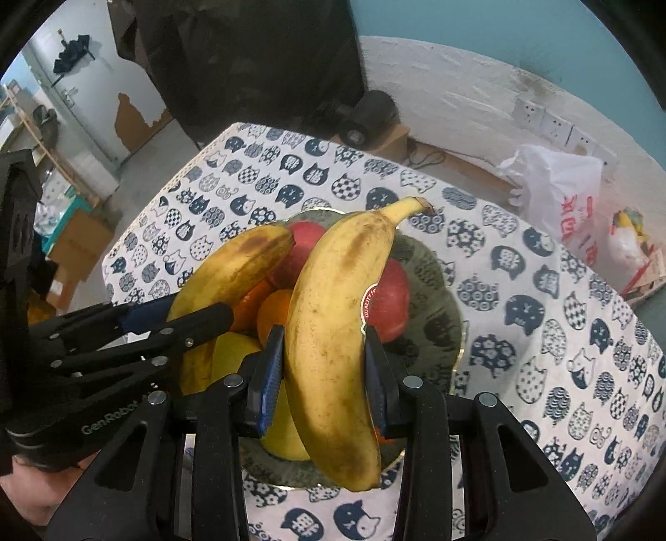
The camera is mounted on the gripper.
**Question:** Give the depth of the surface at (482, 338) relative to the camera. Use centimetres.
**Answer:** 18.1 cm or so.

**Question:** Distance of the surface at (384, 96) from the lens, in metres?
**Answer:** The depth is 0.690 m.

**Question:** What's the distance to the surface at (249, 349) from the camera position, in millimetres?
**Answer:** Roughly 192 mm from the viewpoint.

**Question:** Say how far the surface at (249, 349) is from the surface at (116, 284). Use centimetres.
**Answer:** Straight line: 31.3 cm.

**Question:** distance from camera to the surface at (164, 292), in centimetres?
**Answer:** 30.9 cm or so.

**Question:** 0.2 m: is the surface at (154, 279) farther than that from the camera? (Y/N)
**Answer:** Y

